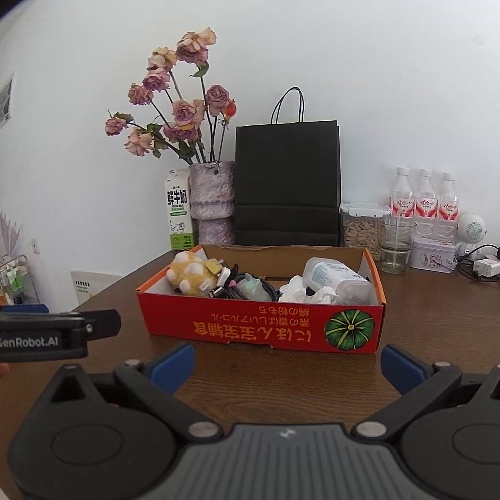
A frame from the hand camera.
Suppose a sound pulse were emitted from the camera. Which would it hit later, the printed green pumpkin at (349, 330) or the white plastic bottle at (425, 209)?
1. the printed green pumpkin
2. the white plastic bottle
2. the white plastic bottle
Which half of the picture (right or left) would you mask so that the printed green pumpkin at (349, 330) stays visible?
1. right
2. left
2. left
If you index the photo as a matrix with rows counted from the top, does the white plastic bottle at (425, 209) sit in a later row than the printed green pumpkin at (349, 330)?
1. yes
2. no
2. no
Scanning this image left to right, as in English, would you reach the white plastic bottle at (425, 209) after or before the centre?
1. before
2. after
2. after
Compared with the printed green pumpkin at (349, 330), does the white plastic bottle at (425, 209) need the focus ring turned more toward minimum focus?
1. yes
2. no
2. no
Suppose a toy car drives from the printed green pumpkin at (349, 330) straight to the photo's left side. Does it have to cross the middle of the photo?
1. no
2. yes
2. yes
